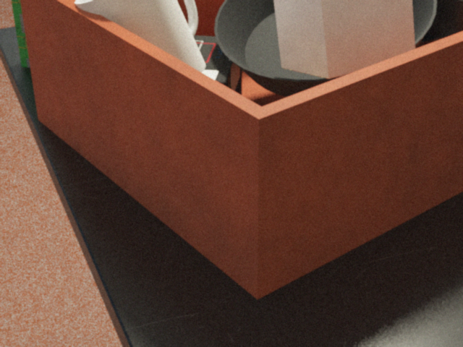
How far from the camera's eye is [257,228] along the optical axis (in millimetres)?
656

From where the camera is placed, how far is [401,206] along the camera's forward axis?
77.1 centimetres

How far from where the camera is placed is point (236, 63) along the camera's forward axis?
86.8 centimetres

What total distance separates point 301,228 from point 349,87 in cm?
12.4

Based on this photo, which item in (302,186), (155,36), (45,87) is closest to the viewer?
(302,186)

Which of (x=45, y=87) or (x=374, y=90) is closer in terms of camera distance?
(x=374, y=90)

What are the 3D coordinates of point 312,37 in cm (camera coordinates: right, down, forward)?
(7.6, -12.7, 78.2)

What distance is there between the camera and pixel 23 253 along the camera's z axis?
186.0 centimetres

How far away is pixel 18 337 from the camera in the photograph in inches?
64.30

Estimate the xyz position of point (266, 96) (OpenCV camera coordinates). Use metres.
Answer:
(0.042, -0.092, 1.002)

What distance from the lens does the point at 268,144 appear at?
0.622 meters

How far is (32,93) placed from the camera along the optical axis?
3.351ft

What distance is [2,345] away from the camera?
1613mm

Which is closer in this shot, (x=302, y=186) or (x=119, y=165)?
(x=302, y=186)

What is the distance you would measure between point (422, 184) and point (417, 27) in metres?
0.212

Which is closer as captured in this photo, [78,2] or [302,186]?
[302,186]

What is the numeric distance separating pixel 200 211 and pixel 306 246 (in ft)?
0.314

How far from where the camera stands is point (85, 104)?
2.763 feet

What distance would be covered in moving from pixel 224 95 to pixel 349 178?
0.454ft

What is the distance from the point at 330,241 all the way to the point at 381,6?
0.757 feet

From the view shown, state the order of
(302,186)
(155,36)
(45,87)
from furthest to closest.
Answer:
(45,87) > (155,36) > (302,186)

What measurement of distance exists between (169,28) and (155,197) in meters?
0.161

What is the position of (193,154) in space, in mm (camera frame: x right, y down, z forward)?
(-32, -16, 699)
